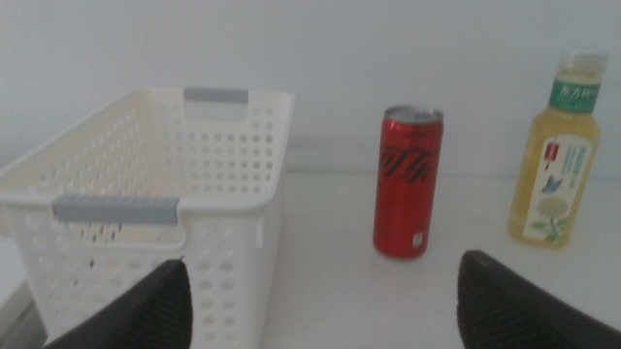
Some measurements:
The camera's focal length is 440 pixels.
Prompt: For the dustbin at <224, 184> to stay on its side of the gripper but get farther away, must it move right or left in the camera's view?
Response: left

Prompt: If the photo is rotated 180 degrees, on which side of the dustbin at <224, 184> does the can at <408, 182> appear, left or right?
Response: left

